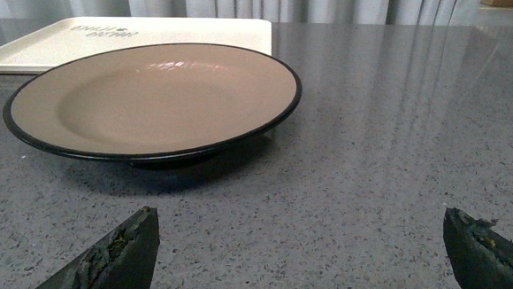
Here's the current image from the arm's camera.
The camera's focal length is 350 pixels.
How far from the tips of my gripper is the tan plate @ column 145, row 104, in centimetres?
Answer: 25.3 cm
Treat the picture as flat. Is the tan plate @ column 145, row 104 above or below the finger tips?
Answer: above
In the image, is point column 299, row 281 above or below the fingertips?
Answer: below
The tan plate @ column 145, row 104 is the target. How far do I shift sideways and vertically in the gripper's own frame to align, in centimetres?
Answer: 11.7 cm to the left and 6.3 cm down
